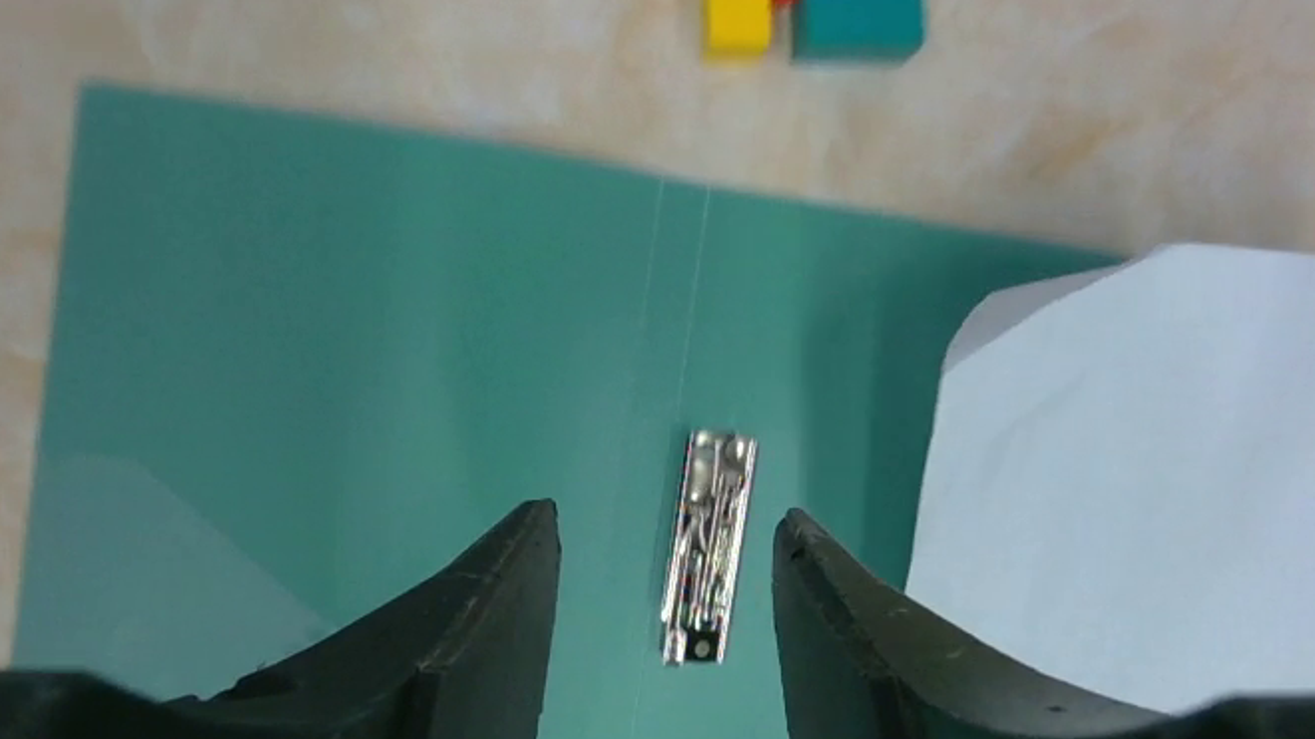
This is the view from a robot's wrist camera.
In reality, the metal clip seen at (710, 516) is 3 cm wide.
The depth of the metal clip seen at (710, 516) is 37 cm.
From one end to the other, the metal clip seen at (710, 516) is roughly 10 cm.
